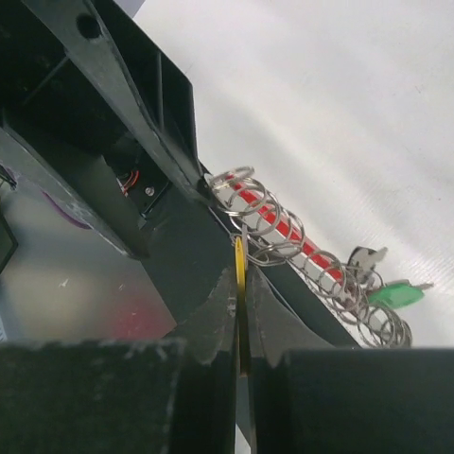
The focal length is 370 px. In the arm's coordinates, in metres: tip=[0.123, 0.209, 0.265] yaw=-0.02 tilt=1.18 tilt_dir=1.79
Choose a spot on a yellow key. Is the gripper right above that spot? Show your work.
Yellow key: pixel (239, 265)
Spot straight below the gripper: (374, 301)
Offset right in the image ≈ 0.009 m, after correcting for the viewing angle (in raw pixels, the point is left of the landing spot)
Offset up in the image ≈ 0.001 m
Image right, in the arm's axes = (cos(yaw), sin(yaw)) = (cos(-0.02), sin(-0.02)) = (1.000, -0.020)
Image up, in the arm's axes = (-sin(yaw), cos(yaw)) = (0.020, 1.000)
Move = offset right · image right + offset up · image up = 0.009 · (1.000, -0.020) + 0.001 · (0.020, 1.000) = (0.009, 0.001) m
Goal = tip + move = (0.123, 0.209) + (0.009, 0.001) = (0.132, 0.210) m
Distance to move = √(0.009² + 0.001²) = 0.009 m
Lined up (within 0.02 m)? 0.009 < 0.02, so yes
